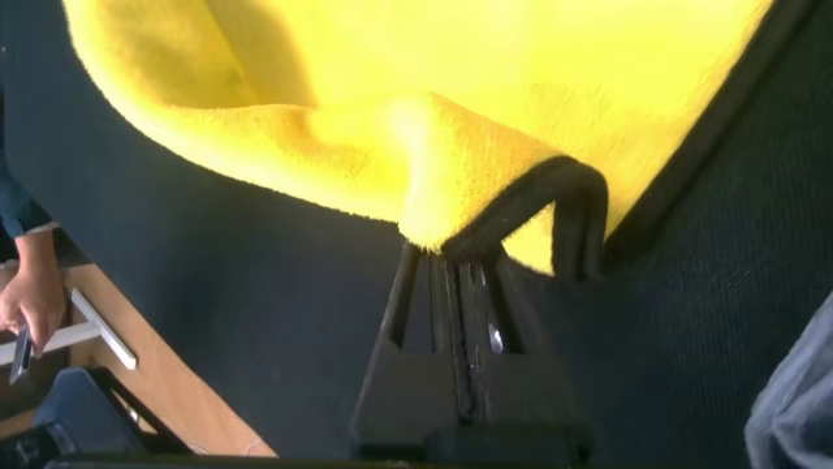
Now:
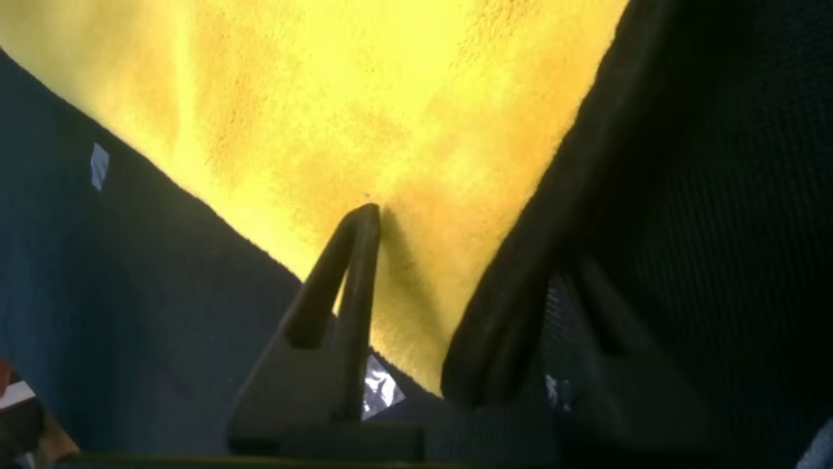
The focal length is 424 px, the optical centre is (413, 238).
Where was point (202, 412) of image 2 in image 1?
[306, 303]
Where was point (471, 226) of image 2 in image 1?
[593, 115]
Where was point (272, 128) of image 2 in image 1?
[423, 46]
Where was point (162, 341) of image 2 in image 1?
[272, 244]
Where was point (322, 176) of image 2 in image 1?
[465, 83]
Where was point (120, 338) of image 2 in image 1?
[229, 244]
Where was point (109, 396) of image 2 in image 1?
[211, 298]
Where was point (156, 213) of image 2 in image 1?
hidden
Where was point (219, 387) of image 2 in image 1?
[326, 280]
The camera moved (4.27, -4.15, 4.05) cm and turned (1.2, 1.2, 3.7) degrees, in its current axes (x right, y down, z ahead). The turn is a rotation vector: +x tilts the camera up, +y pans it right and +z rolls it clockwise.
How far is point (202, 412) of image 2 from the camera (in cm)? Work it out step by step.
Same point in image 1: (306, 303)
Lens distortion: small
With the camera's turn undone = (306, 303) rotated by (-1.2, -1.2, -3.7) degrees = (301, 320)
Disparity in x = 301 - 202 = 99 px
Pixels from centre = 301 - 413 = -112 px
Depth = (focal length * move right - pixels from centre * move ahead) / disparity = (424 * 4.27 - (-112) * 4.05) / 99 = (1810.48 - (-453.6)) / 99 = 2264.08 / 99 = 22.9 cm
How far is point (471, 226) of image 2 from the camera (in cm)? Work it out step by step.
Same point in image 1: (593, 115)
Lens distortion: small
With the camera's turn undone = (593, 115) rotated by (-1.2, -1.2, -3.7) degrees = (574, 115)
Disparity in y = 115 - 226 = -111 px
Pixels from centre = 115 - 238 = -123 px
Depth = (focal length * move down - pixels from centre * move ahead) / disparity = (424 * (-4.15) - (-123) * 4.05) / (-111) = (-1759.6 - (-498.15)) / (-111) = -1261.45 / (-111) = 11.4 cm
